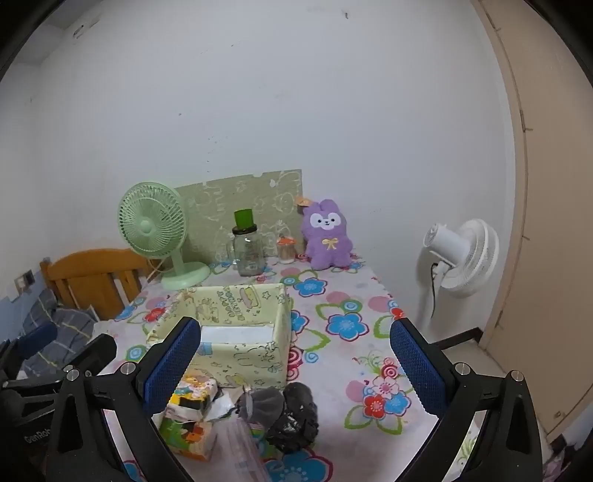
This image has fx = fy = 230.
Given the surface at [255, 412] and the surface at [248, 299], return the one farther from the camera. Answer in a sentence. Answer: Between the surface at [248, 299] and the surface at [255, 412], the one that lies farther from the camera is the surface at [248, 299].
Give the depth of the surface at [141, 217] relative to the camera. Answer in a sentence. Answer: Measured from the camera, the surface at [141, 217] is 18.9in away.
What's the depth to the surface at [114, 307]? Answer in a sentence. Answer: The camera sees the surface at [114, 307] at a depth of 31.5in.
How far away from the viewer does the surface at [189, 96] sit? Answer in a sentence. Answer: In this image, the depth of the surface at [189, 96] is roughly 22.4in.
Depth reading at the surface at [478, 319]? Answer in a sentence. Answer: The range from the camera to the surface at [478, 319] is 39.7in.
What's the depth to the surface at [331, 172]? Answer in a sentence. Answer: The range from the camera to the surface at [331, 172] is 27.6in.
